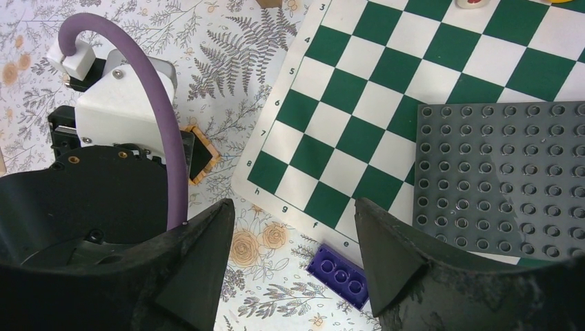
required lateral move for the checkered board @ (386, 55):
Right
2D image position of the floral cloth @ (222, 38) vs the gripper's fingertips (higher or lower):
Higher
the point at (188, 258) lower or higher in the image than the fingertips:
Lower
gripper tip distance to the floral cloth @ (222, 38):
285 millimeters
